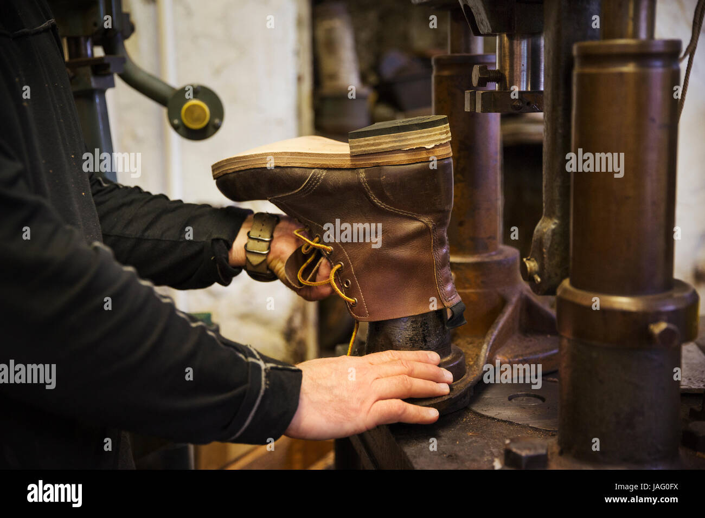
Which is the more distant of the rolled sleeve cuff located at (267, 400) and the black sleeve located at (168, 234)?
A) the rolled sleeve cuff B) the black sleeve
B
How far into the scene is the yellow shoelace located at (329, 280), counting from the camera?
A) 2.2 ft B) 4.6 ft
B
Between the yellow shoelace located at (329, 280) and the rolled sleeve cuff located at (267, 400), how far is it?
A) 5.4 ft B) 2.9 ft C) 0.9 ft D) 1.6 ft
C
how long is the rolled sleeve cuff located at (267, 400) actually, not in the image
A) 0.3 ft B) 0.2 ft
A
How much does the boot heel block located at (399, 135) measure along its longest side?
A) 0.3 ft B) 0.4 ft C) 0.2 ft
B
